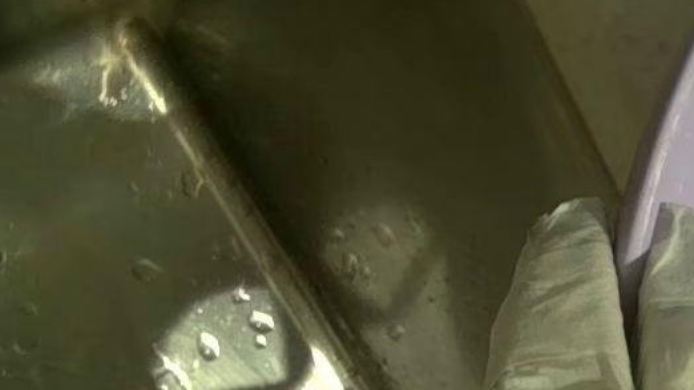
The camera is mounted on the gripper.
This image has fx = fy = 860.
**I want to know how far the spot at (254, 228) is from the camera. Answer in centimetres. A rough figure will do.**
Roughly 35 cm.

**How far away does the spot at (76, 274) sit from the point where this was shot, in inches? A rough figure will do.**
Roughly 13 in.

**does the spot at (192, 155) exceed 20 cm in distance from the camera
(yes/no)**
Yes.

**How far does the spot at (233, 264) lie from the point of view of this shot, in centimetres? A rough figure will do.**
Roughly 35 cm.

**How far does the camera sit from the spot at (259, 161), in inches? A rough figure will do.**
Roughly 14 in.

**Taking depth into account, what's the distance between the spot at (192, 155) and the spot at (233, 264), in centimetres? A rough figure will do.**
Roughly 4 cm.

